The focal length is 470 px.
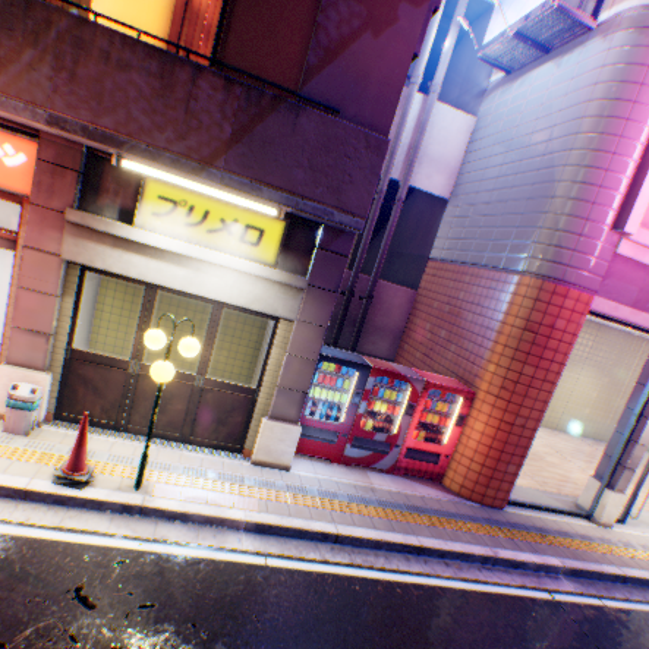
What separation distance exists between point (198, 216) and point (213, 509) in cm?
422

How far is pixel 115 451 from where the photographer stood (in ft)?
23.1

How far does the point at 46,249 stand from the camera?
6.77 meters

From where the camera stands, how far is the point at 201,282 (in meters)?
7.23

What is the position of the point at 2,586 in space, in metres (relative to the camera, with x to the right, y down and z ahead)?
(-3.15, 2.57, 4.36)

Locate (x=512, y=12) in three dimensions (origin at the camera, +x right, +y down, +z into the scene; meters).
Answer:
(3.86, -6.34, 10.29)

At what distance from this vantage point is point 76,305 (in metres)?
7.15

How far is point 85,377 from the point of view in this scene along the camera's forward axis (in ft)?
24.2

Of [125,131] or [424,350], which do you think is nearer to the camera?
[125,131]

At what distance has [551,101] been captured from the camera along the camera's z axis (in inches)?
379

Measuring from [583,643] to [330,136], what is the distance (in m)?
7.64

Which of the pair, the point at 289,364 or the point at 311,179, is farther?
the point at 289,364

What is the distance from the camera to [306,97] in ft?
20.8

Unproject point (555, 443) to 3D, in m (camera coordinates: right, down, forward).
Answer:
(8.21, 4.26, 16.24)

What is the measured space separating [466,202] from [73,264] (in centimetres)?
893

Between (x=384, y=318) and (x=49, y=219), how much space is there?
28.3ft

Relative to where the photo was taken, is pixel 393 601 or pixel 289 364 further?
pixel 289 364

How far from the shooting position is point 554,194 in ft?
28.7

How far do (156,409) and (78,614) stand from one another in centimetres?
246

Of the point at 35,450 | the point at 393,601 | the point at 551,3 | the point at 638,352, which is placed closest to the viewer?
the point at 393,601

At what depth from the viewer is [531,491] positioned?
35.0 feet

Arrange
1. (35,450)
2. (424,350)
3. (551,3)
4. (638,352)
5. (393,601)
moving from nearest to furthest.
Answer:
(393,601)
(35,450)
(551,3)
(424,350)
(638,352)

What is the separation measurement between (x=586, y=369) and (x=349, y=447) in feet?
43.1
